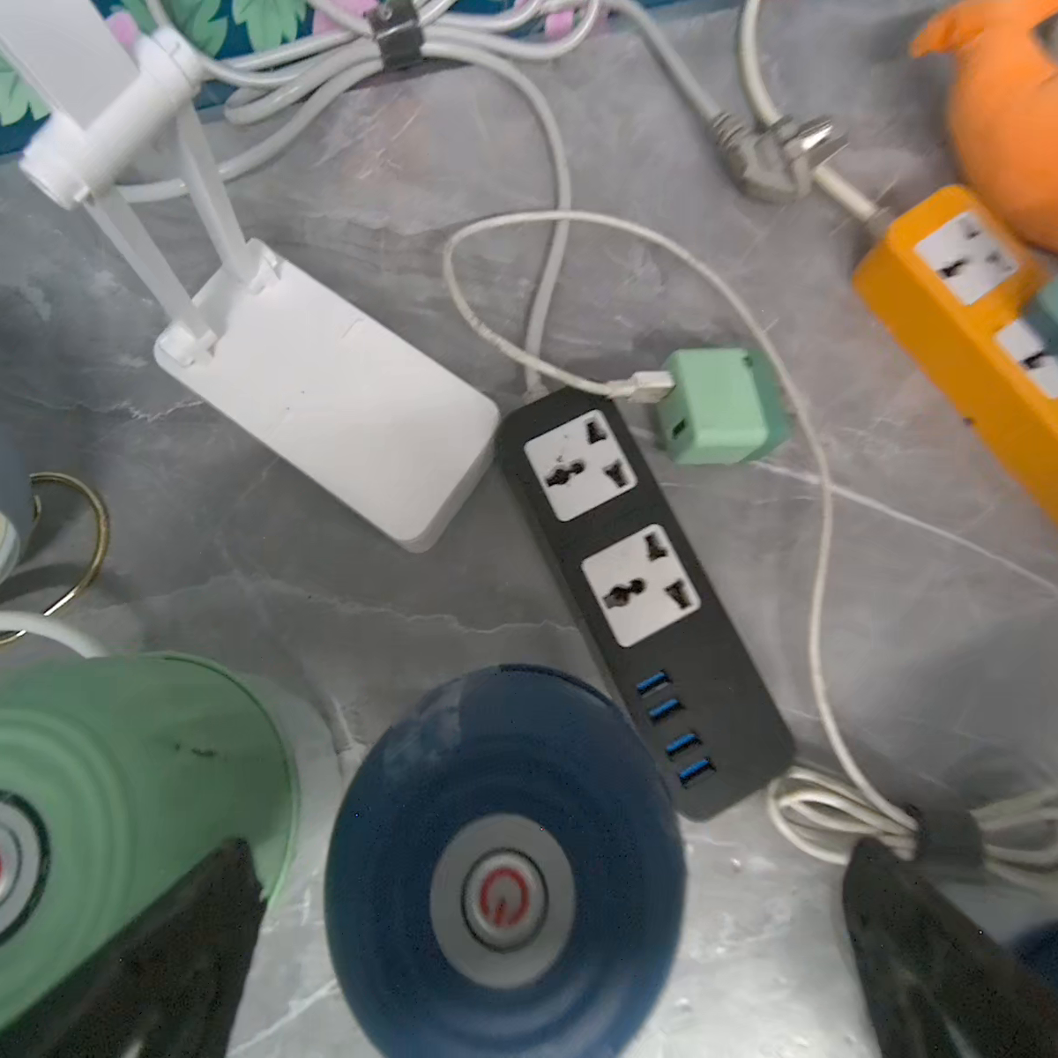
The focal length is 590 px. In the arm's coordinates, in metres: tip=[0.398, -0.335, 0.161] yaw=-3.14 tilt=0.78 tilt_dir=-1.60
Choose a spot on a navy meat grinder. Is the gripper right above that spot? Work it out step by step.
Navy meat grinder: pixel (503, 868)
Where the gripper would land: (557, 838)
Error right in the image ≈ -0.011 m
Error up in the image ≈ -0.005 m
Image right, in the arm's axes = (cos(yaw), sin(yaw)) = (cos(-3.14), sin(-3.14)) = (-1.000, -0.002)
Image up, in the arm's axes = (-sin(yaw), cos(yaw)) = (0.002, -1.000)
Move = error right * image right + error up * image up = -0.011 * (-1.000, -0.002) + (-0.005) * (0.002, -1.000) = (0.011, 0.005) m
Target = tip + move = (0.398, -0.335) + (0.011, 0.005) = (0.409, -0.330) m
Distance to move = sqrt(0.011^2 + 0.005^2) = 0.012 m
Lined up (within 0.02 m)? 0.012 < 0.02, so yes
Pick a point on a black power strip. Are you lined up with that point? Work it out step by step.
Black power strip: pixel (644, 595)
Where the gripper would land: (557, 838)
Error right in the image ≈ 0.034 m
Error up in the image ≈ 0.066 m
Image right, in the arm's axes = (cos(yaw), sin(yaw)) = (cos(-3.14), sin(-3.14)) = (-1.000, -0.002)
Image up, in the arm's axes = (-sin(yaw), cos(yaw)) = (0.002, -1.000)
Move = error right * image right + error up * image up = 0.034 * (-1.000, -0.002) + 0.066 * (0.002, -1.000) = (-0.034, -0.066) m
Target = tip + move = (0.398, -0.335) + (-0.034, -0.066) = (0.364, -0.401) m
Distance to move = sqrt((-0.034)^2 + (-0.066)^2) = 0.074 m
Lined up (within 0.02 m)? 0.074 >= 0.02, so no
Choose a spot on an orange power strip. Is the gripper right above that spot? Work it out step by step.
Orange power strip: pixel (1045, 441)
Where the gripper would land: (557, 838)
Error right in the image ≈ 0.205 m
Error up in the image ≈ 0.128 m
Image right, in the arm's axes = (cos(yaw), sin(yaw)) = (cos(-3.14), sin(-3.14)) = (-1.000, -0.002)
Image up, in the arm's axes = (-sin(yaw), cos(yaw)) = (0.002, -1.000)
Move = error right * image right + error up * image up = 0.205 * (-1.000, -0.002) + 0.128 * (0.002, -1.000) = (-0.205, -0.128) m
Target = tip + move = (0.398, -0.335) + (-0.205, -0.128) = (0.193, -0.463) m
Distance to move = sqrt((-0.205)^2 + (-0.128)^2) = 0.242 m
Lined up (within 0.02 m)? 0.242 >= 0.02, so no
